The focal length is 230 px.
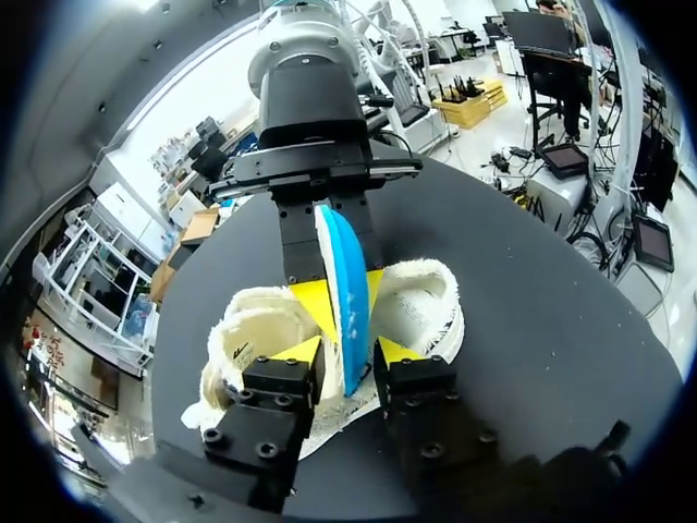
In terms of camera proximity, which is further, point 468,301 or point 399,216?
point 399,216

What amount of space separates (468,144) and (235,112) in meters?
4.034

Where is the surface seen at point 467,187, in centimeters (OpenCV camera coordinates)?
(13.3, -7.7, 23.0)

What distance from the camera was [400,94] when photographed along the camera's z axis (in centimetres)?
140.4

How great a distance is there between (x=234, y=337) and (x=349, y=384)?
0.066 m

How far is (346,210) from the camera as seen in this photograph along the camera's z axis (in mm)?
136

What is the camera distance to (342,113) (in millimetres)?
114

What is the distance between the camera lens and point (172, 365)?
0.955 ft

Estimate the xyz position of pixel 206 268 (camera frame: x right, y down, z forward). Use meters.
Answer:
(-0.310, 0.028, 0.424)

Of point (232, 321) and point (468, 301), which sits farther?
point (468, 301)

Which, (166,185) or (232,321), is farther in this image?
(166,185)

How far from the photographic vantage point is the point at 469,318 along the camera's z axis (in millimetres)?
153

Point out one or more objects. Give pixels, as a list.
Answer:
- blue insole (346, 245)

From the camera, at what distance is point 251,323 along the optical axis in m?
0.117

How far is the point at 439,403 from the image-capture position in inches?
2.48

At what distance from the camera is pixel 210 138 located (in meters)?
3.197

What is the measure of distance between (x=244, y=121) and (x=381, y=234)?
459.2 cm

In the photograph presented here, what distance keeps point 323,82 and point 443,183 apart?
18.7 centimetres
